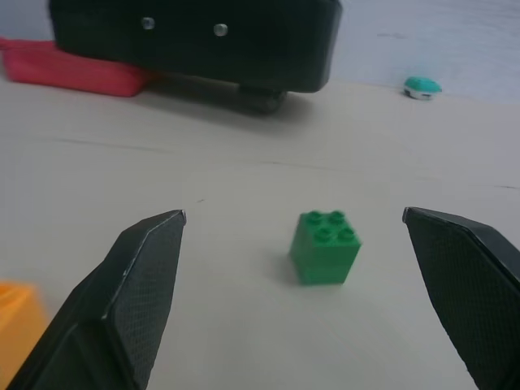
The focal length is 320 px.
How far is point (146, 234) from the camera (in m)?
0.072
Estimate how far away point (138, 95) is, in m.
0.367
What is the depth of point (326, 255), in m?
0.171
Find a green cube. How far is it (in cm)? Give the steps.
Pixel: (326, 245)
Endpoints: (324, 214), (326, 284)
Size in pixels = √((326 − 324)² + (284 − 214)²) = 70 px
Actual size ≈ 3.9 cm
Depth = focal length × actual size ÷ size in pixels = 320 × 3.9 ÷ 70 = 17.8 cm
